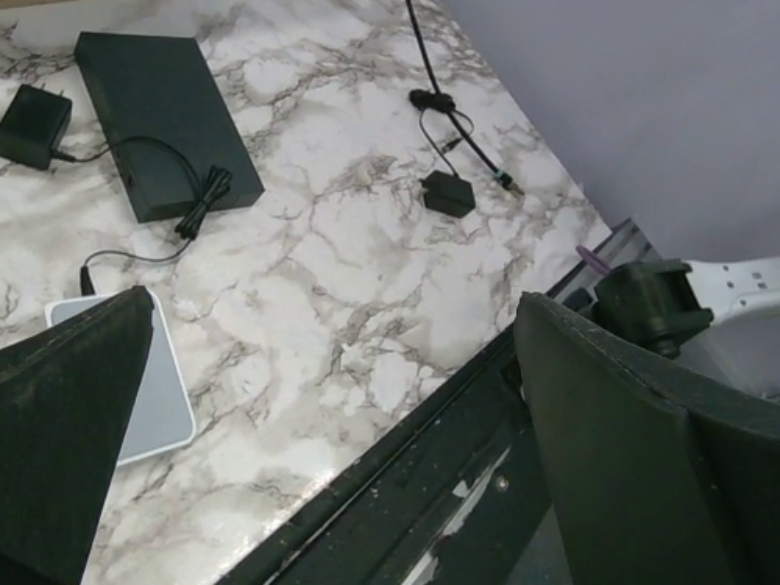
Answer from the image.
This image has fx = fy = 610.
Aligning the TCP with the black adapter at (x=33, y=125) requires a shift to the left.
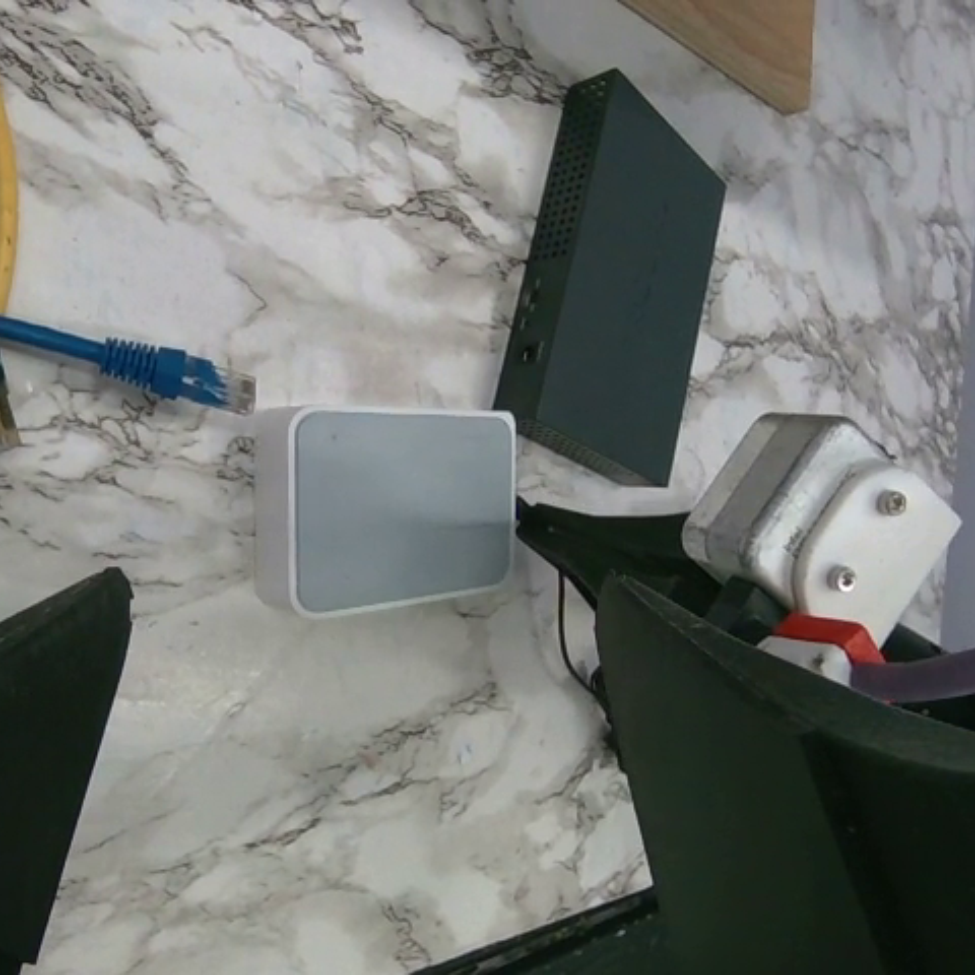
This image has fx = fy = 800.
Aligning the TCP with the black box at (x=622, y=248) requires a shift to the right.
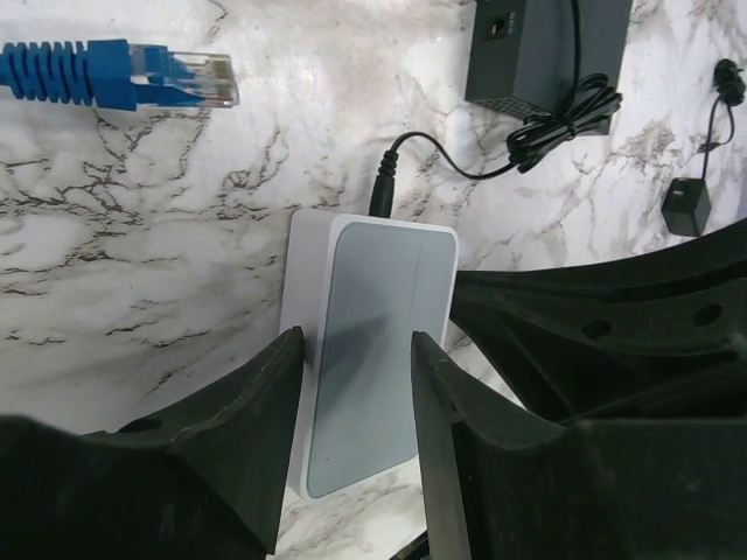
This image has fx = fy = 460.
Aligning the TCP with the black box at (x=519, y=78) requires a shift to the right.
